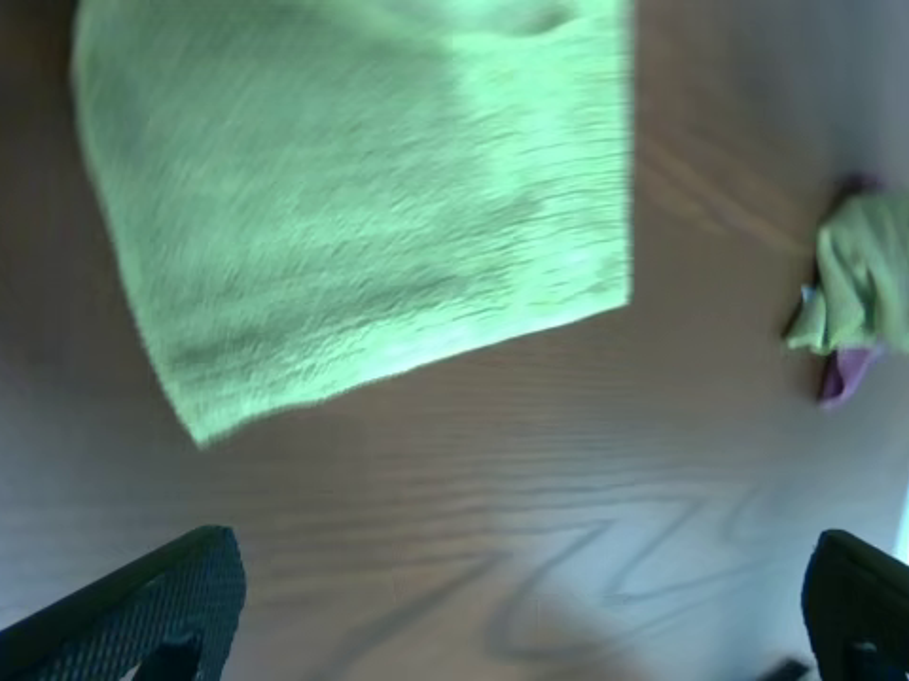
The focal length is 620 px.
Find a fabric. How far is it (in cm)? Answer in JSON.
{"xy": [889, 301], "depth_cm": 49.5}
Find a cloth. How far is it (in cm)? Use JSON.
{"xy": [358, 152], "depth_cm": 20.8}
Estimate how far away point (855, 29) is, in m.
0.488
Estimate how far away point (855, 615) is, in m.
0.081
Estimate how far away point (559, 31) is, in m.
0.260
